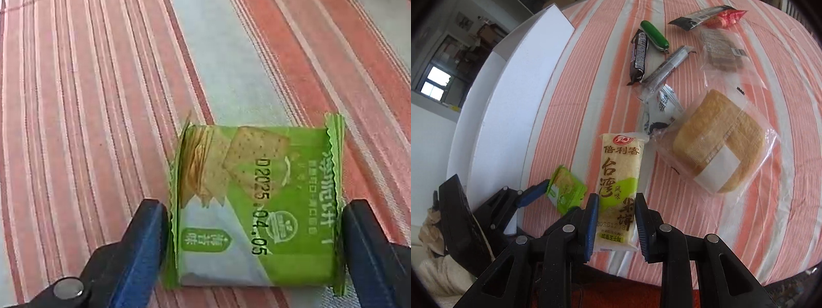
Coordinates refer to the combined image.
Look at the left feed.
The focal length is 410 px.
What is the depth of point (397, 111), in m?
0.148
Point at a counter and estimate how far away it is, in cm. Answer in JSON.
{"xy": [88, 20], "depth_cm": 17.0}
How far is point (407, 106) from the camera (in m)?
0.149
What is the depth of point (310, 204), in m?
0.110
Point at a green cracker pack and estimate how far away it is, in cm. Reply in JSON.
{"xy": [257, 202], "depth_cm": 11.1}
